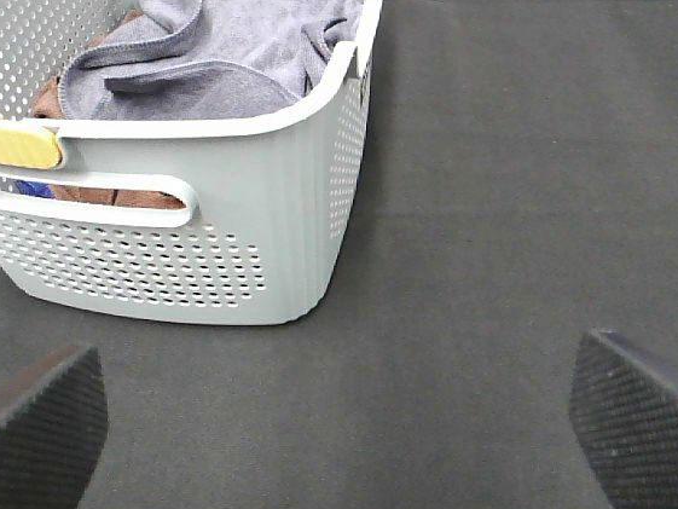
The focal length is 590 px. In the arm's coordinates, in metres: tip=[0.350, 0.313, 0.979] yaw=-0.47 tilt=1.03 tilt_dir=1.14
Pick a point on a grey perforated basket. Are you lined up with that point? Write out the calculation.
Grey perforated basket: pixel (254, 226)
Spot straight below the gripper: below the picture
Error right in the picture: about -0.049 m
Error up in the picture: about 0.145 m
Picture right, in the arm's axes = (cos(yaw), sin(yaw)) = (cos(-0.47), sin(-0.47)) = (0.892, -0.453)
Picture up, in the arm's axes = (-sin(yaw), cos(yaw)) = (0.453, 0.892)
Move = error right * picture right + error up * picture up = -0.049 * (0.892, -0.453) + 0.145 * (0.453, 0.892) = (0.022, 0.152) m
New position = tip + move = (0.350, 0.313) + (0.022, 0.152) = (0.372, 0.465) m
Length of the move = sqrt(0.022^2 + 0.152^2) = 0.154 m
Lined up (within 0.02 m)? 0.154 >= 0.02, so no
